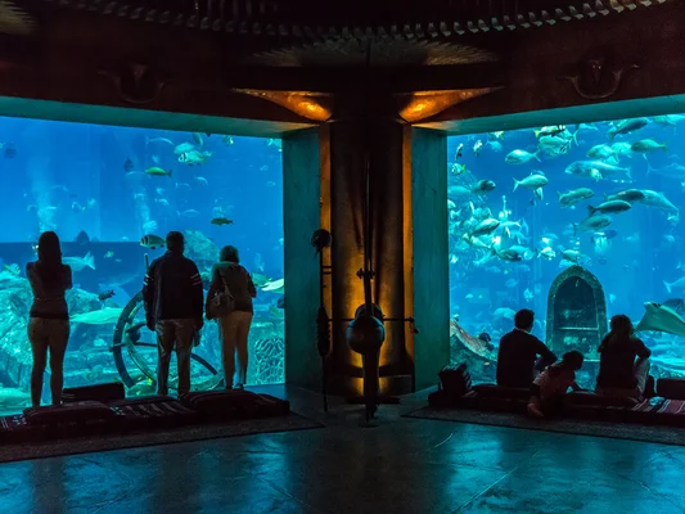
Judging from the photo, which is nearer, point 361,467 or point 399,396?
point 361,467

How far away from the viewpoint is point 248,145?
7415 centimetres

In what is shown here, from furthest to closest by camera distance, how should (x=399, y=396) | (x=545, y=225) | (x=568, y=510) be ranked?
(x=545, y=225) > (x=399, y=396) > (x=568, y=510)

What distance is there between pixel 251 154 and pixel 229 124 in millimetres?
67052

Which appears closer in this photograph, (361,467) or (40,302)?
(361,467)

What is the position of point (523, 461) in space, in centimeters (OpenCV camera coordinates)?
(130, 147, 462)

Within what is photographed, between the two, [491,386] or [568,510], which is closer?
[568,510]

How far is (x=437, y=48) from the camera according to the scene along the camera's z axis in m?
7.08

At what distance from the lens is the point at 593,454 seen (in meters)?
4.78

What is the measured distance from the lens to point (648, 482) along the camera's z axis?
4085 mm

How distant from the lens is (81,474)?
4.47m

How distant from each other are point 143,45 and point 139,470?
4943 millimetres

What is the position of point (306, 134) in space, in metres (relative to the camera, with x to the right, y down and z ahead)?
(-0.47, -1.60, 8.46)

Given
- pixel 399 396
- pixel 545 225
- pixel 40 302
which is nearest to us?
pixel 40 302

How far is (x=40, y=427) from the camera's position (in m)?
5.47

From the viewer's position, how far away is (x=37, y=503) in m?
3.87

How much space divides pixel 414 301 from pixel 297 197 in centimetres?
209

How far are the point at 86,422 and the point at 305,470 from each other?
2.26m

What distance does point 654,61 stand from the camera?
691 cm

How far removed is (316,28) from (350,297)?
10.4 ft

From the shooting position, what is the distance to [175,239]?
7161mm

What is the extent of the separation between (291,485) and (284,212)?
5136 mm

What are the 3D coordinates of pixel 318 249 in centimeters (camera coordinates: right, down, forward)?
(-27, -8, 725)
